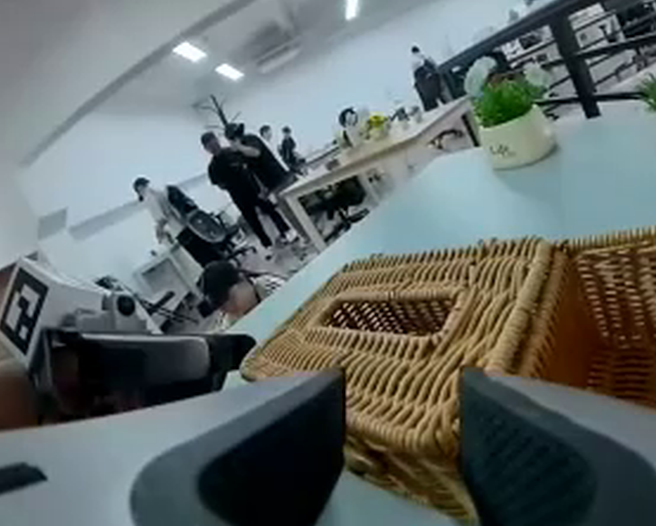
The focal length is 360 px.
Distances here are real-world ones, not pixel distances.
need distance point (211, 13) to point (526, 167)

About 2.63 metres.

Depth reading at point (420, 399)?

Estimated at 0.15 metres.

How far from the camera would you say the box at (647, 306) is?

Depth: 0.14 metres.

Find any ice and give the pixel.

I can't spot any ice.

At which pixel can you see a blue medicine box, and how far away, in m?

I can't answer that: there isn't a blue medicine box in the photo.

